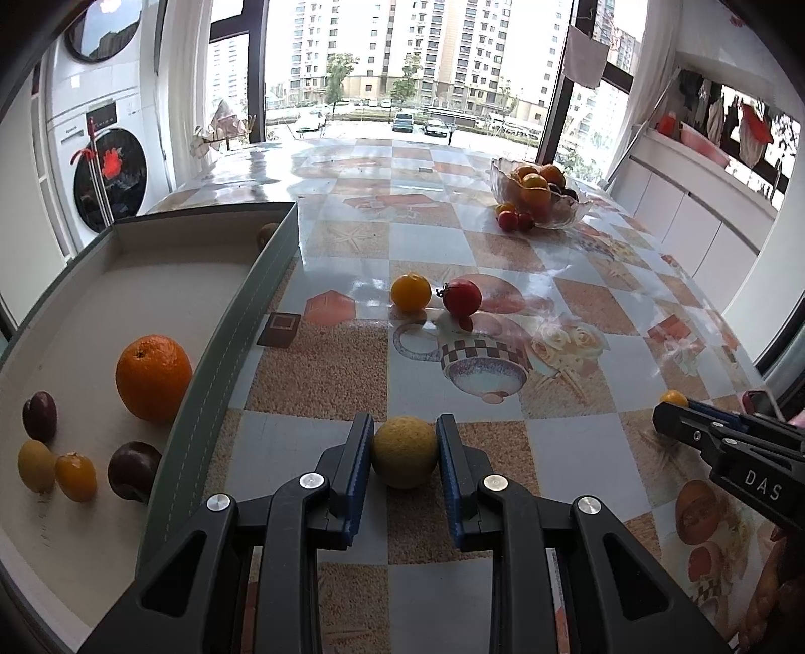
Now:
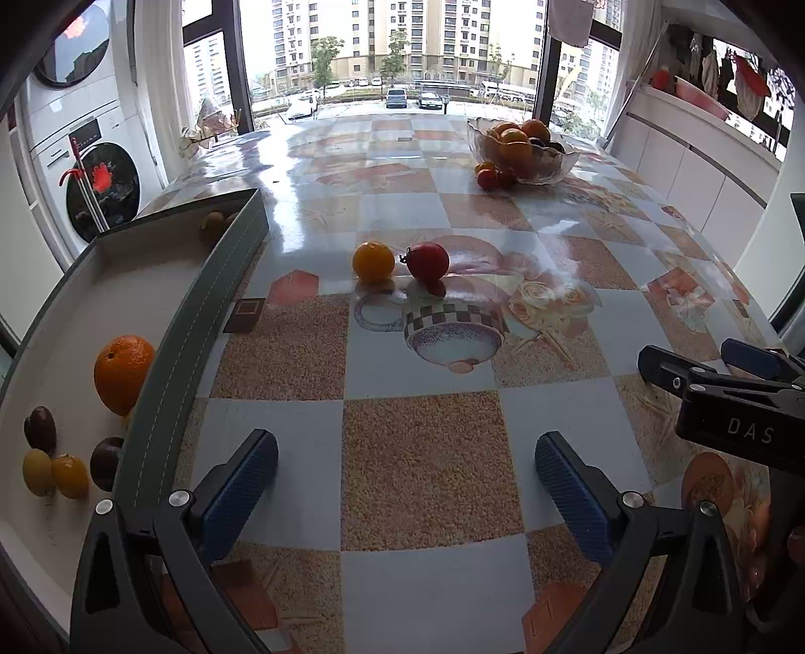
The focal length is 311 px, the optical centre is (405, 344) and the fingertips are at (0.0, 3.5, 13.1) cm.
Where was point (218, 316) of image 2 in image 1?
[253, 327]
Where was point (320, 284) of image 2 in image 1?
[356, 308]
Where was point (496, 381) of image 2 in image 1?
[523, 412]
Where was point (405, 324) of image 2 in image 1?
[441, 355]
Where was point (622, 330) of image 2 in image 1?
[627, 373]
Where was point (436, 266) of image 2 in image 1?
[470, 303]
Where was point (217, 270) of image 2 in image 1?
[257, 282]
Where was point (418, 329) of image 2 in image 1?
[454, 361]
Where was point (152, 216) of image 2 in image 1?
[175, 213]
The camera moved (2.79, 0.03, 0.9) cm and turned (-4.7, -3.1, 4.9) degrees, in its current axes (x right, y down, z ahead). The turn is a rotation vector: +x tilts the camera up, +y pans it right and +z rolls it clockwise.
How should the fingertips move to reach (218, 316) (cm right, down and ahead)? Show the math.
Match in image 1: (253, 327)
Lens distortion: too large to triangulate
Estimated depth ≈ 14.7 cm
Right of the camera ≈ -10.2 cm
Down from the camera ≈ -1.5 cm
From the fingertips = (right, down, depth) - fingertips = (-10.2, -1.5, 14.7) - (0.0, 3.5, 13.1) = (-10.2, -5.0, 1.6) cm
If I closed now, would that point be between the fingertips? no
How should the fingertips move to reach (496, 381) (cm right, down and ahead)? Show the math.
Match in image 1: (523, 412)
Lens distortion: too large to triangulate
Estimated depth ≈ 13.4 cm
Right of the camera ≈ 4.1 cm
Down from the camera ≈ 1.6 cm
From the fingertips = (right, down, depth) - fingertips = (4.1, 1.6, 13.4) - (0.0, 3.5, 13.1) = (4.1, -1.9, 0.3) cm
If I closed now, would that point be between the fingertips? maybe
